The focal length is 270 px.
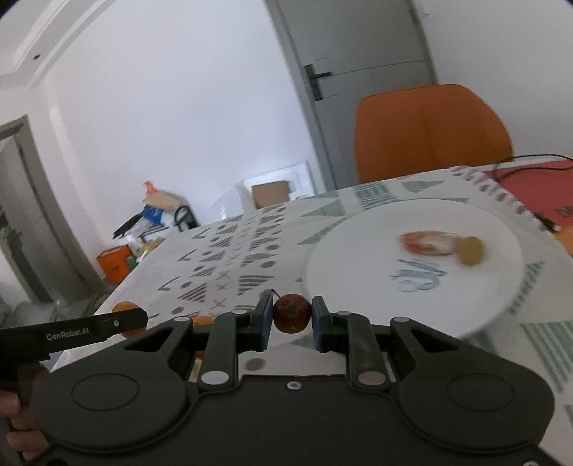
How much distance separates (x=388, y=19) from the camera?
114.8 centimetres

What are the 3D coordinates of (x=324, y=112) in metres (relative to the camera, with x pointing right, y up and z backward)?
(0.180, 0.766, -1.507)

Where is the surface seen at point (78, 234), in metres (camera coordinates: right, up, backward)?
(-2.198, 0.026, -2.061)

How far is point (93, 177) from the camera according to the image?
1.88 m

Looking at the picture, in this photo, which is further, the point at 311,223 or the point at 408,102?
the point at 408,102

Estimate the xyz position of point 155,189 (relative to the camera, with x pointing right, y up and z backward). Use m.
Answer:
(-1.091, 0.381, -1.882)

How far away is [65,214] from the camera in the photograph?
6.341 feet

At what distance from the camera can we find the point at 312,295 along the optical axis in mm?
219

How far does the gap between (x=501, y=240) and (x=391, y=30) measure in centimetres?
164.8

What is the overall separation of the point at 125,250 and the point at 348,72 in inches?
88.09

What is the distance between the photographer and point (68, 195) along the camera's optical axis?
1924mm

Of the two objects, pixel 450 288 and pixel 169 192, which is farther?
pixel 169 192

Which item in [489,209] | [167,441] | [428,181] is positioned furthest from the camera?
[428,181]

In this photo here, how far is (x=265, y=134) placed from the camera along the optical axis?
5.327ft

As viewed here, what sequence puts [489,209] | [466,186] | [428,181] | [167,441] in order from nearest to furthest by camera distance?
[167,441]
[489,209]
[466,186]
[428,181]

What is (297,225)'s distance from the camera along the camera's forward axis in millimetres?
422

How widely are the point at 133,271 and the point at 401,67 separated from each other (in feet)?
5.55

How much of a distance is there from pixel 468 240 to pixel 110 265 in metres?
2.75

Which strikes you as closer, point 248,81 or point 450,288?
point 450,288

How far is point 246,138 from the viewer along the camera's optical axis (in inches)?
64.81

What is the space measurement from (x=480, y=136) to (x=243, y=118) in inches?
55.15

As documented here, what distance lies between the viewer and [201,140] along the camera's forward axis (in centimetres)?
167.4

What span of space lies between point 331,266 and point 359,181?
1.426 ft
